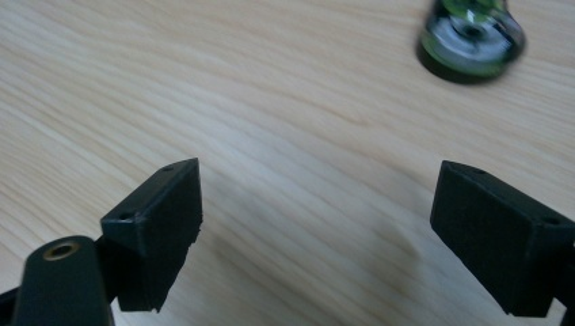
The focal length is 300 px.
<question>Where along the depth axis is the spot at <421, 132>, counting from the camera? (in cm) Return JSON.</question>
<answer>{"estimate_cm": 13.4}</answer>
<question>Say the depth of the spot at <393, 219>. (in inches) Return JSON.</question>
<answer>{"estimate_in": 4.5}</answer>
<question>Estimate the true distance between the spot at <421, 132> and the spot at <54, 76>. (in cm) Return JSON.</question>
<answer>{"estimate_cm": 18.6}</answer>
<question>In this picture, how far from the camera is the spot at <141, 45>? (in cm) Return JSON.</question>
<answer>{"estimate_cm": 16.4}</answer>
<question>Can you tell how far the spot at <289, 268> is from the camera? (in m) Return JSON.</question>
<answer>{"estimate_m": 0.106}</answer>
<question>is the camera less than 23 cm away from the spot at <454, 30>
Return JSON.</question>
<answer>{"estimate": true}</answer>
